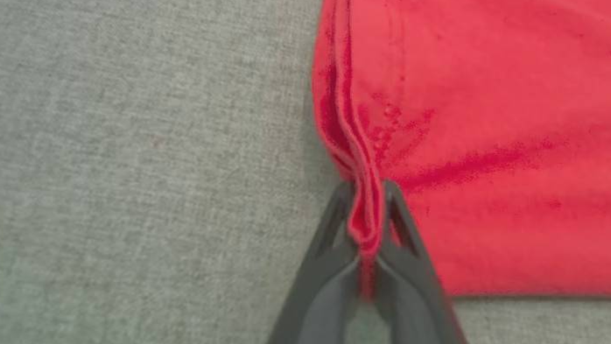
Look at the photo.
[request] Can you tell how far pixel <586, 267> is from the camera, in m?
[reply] 0.110 m
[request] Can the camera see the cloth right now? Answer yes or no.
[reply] Yes
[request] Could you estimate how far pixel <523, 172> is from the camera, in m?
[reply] 0.123 m
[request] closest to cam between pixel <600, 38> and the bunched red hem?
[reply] The bunched red hem
